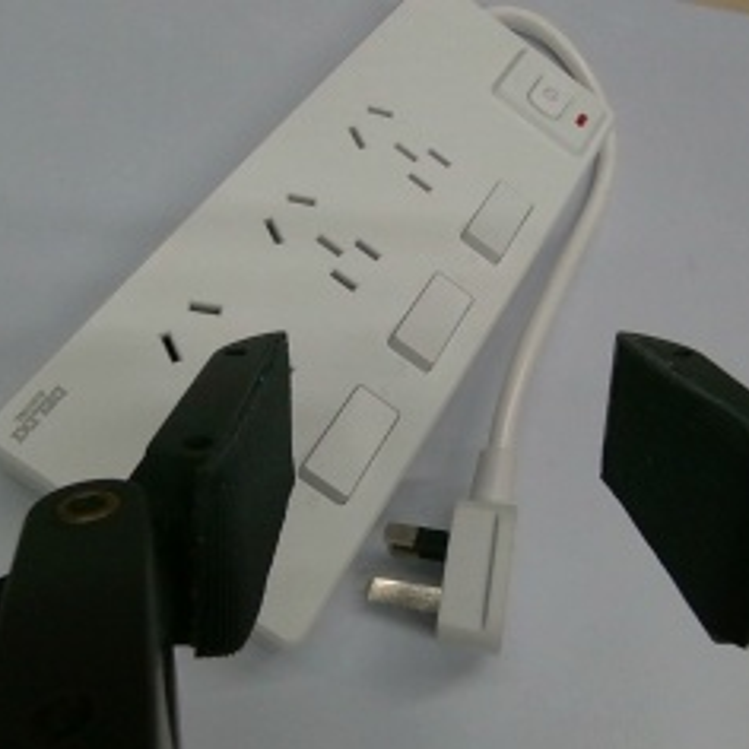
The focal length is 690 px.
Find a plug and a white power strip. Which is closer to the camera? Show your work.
Plug: at (474, 547), depth ≈ 16.8 cm
White power strip: at (363, 242), depth ≈ 19.6 cm
Depths: 16.8 < 19.6
Closer: plug
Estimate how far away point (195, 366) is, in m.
0.169
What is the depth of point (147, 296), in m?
0.171
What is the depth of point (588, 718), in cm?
19.7
